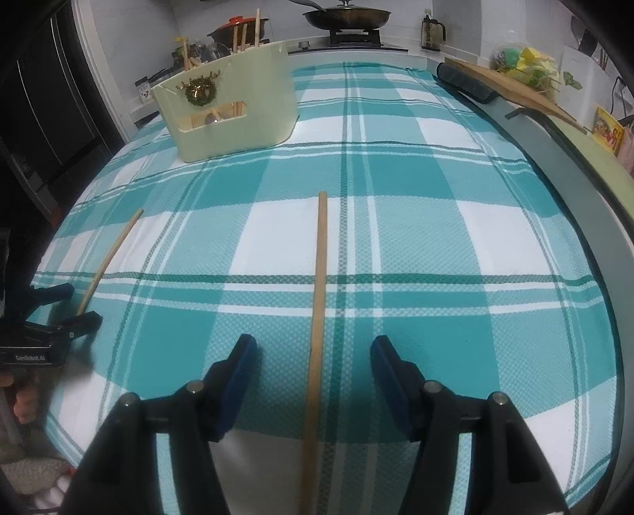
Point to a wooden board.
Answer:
(511, 85)

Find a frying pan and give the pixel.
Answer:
(346, 15)

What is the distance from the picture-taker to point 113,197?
0.282m

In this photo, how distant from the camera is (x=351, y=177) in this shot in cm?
20.5

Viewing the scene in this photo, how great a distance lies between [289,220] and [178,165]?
0.228 m

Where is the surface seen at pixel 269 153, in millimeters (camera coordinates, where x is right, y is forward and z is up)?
(-49, 246, 135)

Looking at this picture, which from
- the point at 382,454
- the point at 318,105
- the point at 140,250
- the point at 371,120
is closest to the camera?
the point at 382,454

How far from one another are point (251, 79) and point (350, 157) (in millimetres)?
135

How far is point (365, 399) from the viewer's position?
111 mm

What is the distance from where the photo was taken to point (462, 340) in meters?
0.118

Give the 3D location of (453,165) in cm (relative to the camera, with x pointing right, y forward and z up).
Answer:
(14.3, 20.2, 11.1)

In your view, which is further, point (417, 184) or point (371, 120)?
point (371, 120)

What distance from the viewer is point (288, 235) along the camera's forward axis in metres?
0.177

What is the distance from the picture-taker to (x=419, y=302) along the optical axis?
0.135m

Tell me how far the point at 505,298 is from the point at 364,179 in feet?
0.497

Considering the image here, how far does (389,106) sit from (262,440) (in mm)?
418

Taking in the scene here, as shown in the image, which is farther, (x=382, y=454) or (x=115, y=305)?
(x=115, y=305)

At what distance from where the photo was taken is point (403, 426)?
2.65 inches

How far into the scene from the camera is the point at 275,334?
0.138 m
